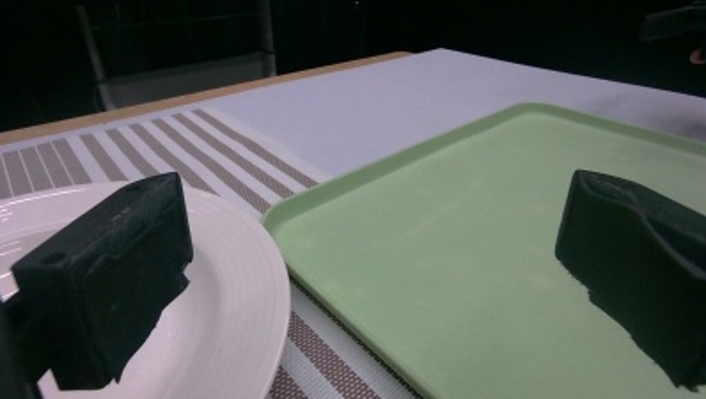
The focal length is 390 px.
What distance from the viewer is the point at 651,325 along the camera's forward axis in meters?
0.068

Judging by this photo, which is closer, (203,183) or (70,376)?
(70,376)

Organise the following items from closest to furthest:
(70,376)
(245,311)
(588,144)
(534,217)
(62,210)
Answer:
(70,376), (245,311), (62,210), (534,217), (588,144)

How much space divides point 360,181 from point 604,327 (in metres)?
0.178

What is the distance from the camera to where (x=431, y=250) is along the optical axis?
23.7 centimetres

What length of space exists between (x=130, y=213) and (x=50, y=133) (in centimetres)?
41.5

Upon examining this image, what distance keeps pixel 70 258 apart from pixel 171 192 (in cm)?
2.6

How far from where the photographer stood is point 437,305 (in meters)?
0.200

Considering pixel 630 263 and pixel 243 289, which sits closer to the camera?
pixel 630 263

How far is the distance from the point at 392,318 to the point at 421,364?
27 millimetres

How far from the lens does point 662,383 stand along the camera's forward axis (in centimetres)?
16.8

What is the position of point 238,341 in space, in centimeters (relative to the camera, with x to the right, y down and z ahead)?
(-4.4, 5.4, 14.6)

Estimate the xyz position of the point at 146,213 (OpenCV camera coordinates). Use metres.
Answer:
(-0.038, 0.003, 0.069)

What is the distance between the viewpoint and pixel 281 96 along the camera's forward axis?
19.50 inches

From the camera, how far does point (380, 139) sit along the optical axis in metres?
0.388

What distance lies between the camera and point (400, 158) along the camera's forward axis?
0.326 meters

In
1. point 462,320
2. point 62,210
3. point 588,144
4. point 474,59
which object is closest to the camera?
point 462,320

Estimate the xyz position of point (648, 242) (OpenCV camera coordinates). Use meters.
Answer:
(0.052, 0.008, 0.068)

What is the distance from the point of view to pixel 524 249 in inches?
9.52

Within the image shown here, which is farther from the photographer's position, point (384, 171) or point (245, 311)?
point (384, 171)

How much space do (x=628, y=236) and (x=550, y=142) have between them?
35.4 cm

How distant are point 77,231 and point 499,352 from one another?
0.574ft

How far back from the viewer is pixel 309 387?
0.534 ft
